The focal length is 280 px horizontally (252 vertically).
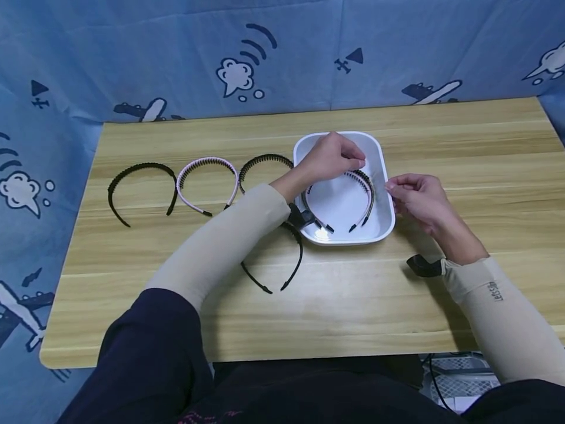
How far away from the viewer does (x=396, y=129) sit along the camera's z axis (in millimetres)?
612

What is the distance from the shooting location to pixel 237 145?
0.619 meters

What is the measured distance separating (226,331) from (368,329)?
0.231m

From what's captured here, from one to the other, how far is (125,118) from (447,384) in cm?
97.2

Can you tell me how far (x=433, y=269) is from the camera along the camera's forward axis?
420 mm

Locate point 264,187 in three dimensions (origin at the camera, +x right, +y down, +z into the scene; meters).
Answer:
(-0.025, -0.037, 0.390)

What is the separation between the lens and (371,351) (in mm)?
440

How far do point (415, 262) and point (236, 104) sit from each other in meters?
0.510

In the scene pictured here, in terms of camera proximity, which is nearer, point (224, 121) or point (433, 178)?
point (433, 178)

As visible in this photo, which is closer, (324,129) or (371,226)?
(371,226)

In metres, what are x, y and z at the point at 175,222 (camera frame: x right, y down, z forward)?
(-0.211, 0.024, 0.562)

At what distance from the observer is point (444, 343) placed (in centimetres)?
43.8

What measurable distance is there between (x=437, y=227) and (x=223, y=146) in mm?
453

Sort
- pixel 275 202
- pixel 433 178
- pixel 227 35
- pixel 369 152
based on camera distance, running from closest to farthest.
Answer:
pixel 275 202
pixel 433 178
pixel 227 35
pixel 369 152

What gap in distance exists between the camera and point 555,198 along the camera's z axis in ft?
1.647

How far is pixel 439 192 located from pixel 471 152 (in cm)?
23.1

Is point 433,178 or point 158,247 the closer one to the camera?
point 433,178

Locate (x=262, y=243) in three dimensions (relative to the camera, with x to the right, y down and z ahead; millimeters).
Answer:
(-37, 66, 532)

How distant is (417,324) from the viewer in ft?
1.469

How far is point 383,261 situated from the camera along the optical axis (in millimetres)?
498

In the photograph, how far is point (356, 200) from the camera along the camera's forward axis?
0.543m

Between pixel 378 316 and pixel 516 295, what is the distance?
0.633ft

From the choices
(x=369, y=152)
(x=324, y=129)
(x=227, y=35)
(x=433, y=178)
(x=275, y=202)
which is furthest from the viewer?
(x=324, y=129)
